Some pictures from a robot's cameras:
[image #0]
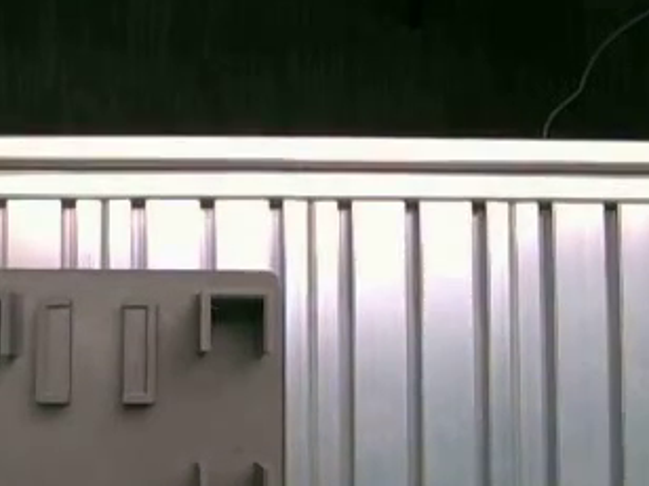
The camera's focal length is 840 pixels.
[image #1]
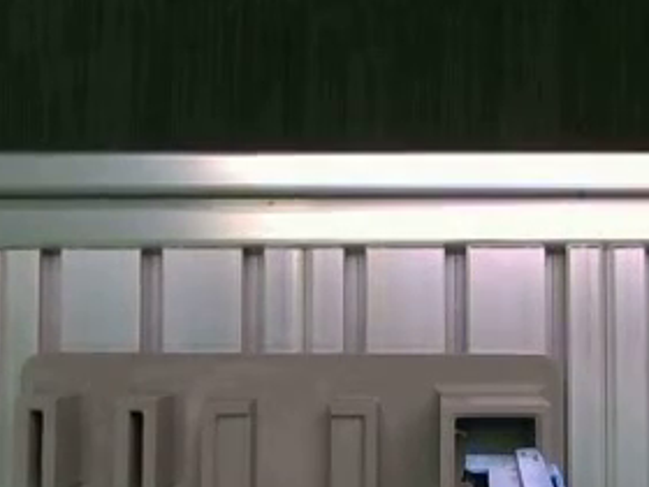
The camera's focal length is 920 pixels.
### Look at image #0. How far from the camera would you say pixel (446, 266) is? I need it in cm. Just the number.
51

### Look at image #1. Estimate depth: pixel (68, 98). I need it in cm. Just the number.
123

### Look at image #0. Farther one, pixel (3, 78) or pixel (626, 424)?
pixel (3, 78)

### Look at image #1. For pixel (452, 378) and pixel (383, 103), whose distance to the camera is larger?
pixel (383, 103)

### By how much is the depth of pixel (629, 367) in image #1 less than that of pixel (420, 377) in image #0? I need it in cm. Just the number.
14

